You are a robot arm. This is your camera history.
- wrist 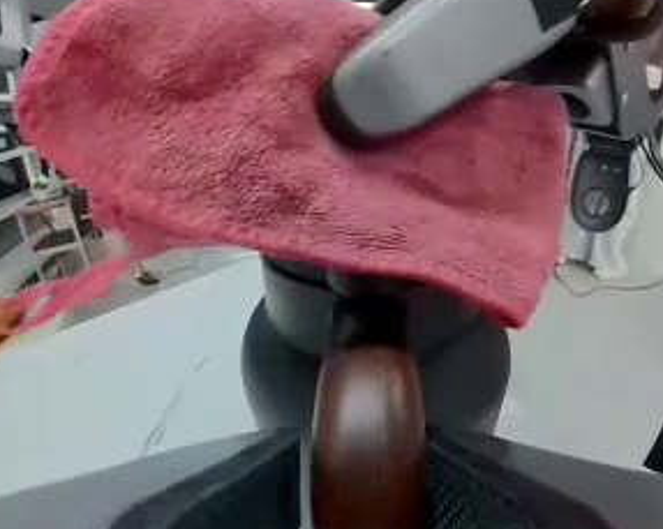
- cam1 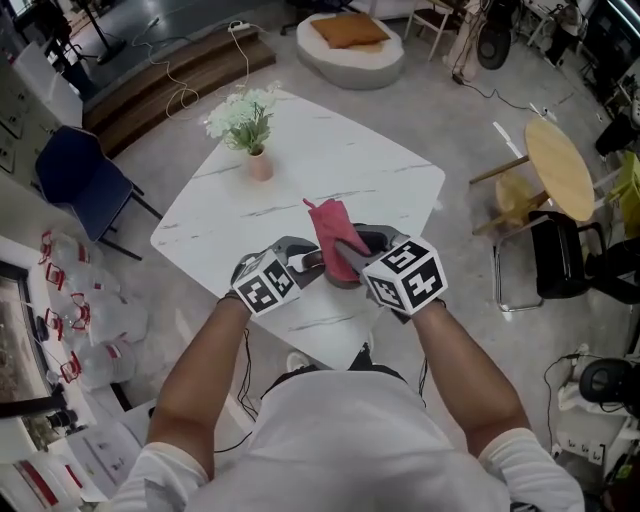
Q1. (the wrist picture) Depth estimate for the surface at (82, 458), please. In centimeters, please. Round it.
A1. Approx. 26 cm.

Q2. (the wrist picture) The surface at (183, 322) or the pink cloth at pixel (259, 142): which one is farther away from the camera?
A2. The surface at (183, 322).

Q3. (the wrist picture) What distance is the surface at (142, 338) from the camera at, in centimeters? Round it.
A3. Approx. 43 cm.

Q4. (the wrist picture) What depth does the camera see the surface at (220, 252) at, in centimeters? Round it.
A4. Approx. 260 cm.

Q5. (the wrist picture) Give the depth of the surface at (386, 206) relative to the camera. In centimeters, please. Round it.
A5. Approx. 10 cm.

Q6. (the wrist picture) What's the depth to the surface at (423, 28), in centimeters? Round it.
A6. Approx. 9 cm.

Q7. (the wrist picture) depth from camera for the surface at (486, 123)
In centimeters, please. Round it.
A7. Approx. 11 cm.

